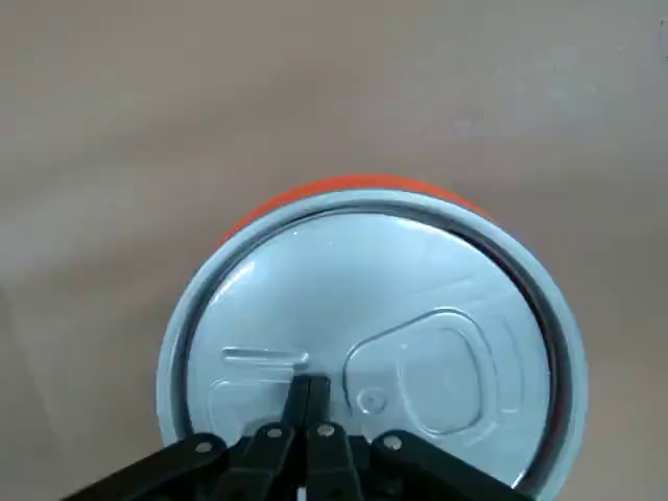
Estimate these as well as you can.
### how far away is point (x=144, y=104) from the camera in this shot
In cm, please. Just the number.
34.7

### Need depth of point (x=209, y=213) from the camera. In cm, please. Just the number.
35.5

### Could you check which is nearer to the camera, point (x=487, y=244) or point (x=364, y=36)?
point (x=487, y=244)

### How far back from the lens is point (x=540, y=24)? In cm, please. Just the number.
32.7

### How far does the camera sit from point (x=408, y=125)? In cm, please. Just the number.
34.0

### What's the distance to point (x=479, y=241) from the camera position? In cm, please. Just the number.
15.0

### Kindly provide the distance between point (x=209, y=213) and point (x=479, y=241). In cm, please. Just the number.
26.4

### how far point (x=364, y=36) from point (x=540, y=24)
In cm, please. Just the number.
14.3

